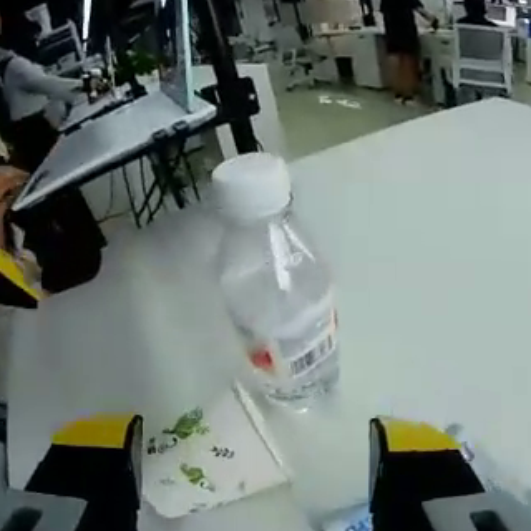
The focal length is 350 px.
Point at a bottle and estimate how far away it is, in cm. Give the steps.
Pixel: (274, 274)
Endpoints: (225, 296), (325, 267)
Apparent size = √((325 − 225)² + (296 − 267)²) = 104 px
Actual size ≈ 5.0 cm
Distance from the camera = focal length × actual size / apparent size = 350 × 5.0 / 104 = 16.8 cm
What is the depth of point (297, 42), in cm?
431.4
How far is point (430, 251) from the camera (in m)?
0.328
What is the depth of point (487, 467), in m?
0.151
